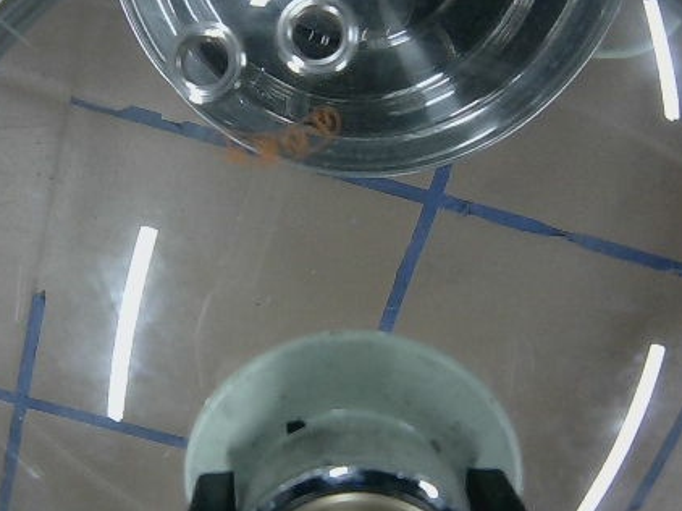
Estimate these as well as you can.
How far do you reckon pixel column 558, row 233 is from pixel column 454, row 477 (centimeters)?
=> approx 40 centimeters
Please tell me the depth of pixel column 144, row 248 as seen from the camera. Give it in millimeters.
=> Roughly 493 millimeters.
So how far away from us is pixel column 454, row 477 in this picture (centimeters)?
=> The depth is 15 centimeters.
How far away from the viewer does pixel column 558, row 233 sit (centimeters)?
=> The camera is 52 centimeters from pixel column 558, row 233.
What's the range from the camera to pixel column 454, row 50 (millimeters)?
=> The depth is 378 millimeters.
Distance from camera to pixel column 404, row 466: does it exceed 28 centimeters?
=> No.
